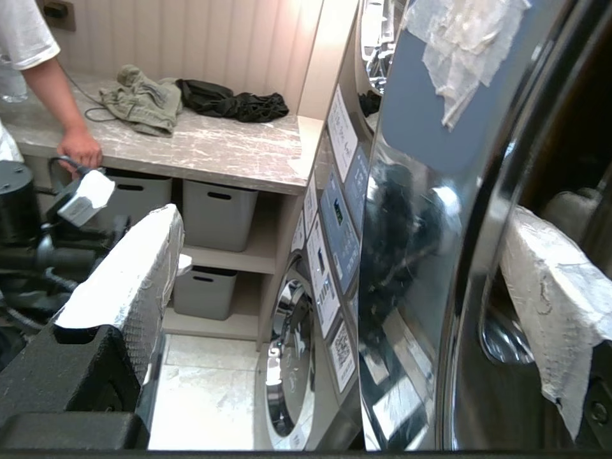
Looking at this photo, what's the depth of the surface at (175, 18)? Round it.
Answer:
Roughly 1.3 m.
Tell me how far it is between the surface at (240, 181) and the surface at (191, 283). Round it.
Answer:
Just about 0.5 m.
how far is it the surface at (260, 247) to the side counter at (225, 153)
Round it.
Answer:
They're about 0.4 m apart.
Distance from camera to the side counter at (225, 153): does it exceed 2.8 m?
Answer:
No
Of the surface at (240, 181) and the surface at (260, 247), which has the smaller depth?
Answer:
Pretty sure it's the surface at (240, 181).
